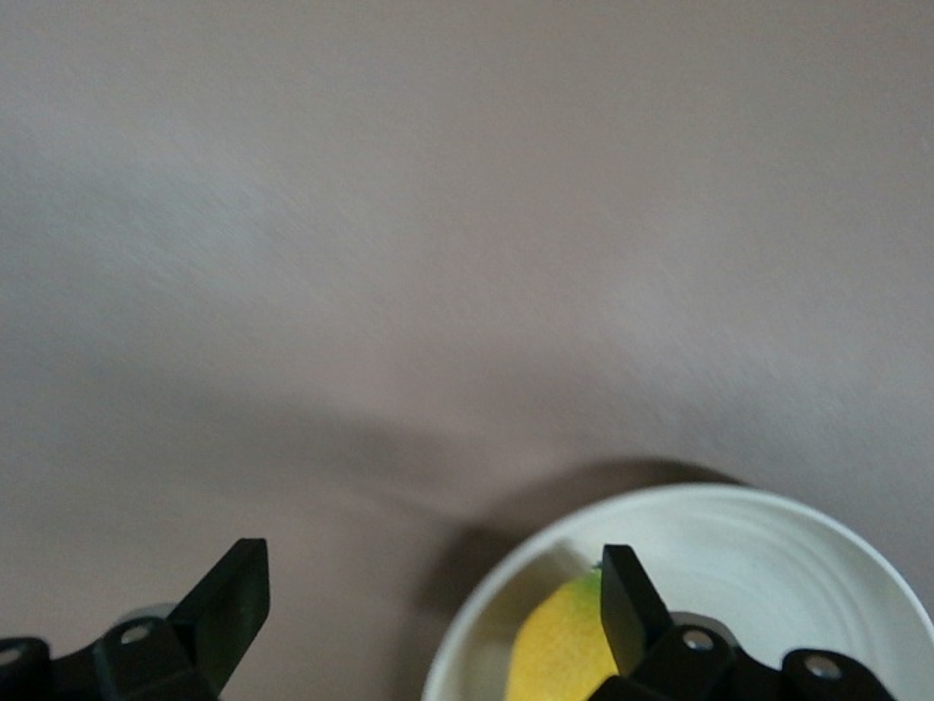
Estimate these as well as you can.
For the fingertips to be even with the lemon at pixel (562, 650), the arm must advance 7 millimeters.
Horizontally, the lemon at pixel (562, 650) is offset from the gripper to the right.
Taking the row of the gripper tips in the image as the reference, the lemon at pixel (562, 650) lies below it.
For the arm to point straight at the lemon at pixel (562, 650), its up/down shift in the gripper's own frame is 29 millimeters down.
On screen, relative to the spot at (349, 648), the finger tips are higher.
